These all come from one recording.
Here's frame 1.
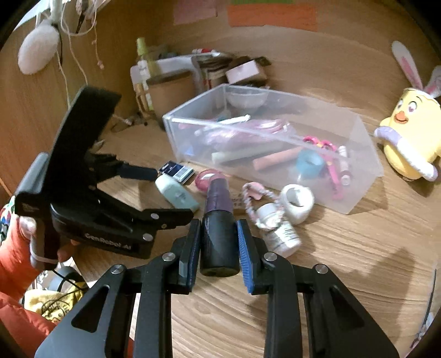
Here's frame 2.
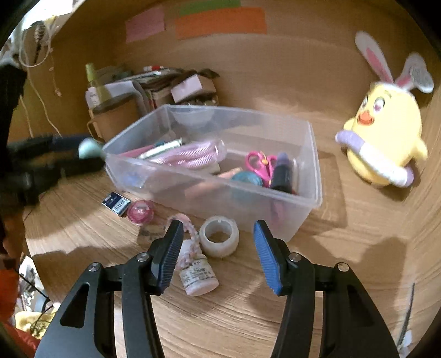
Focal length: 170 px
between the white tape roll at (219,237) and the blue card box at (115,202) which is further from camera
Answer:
the blue card box
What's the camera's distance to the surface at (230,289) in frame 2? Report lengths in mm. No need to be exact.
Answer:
137 mm
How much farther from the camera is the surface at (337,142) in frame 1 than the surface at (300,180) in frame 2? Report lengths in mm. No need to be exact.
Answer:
37 mm
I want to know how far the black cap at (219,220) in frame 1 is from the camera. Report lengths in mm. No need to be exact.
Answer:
108 mm
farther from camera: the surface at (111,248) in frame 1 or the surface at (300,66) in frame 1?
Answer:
the surface at (300,66) in frame 1
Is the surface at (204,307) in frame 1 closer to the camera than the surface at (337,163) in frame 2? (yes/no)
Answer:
yes
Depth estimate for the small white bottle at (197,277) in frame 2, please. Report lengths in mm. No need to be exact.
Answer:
122 mm
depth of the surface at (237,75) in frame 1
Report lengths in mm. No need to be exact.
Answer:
309 mm
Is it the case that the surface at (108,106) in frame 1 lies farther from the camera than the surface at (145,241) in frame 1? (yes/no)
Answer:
no
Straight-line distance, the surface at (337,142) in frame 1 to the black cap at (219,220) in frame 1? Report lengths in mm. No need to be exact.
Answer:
268 mm
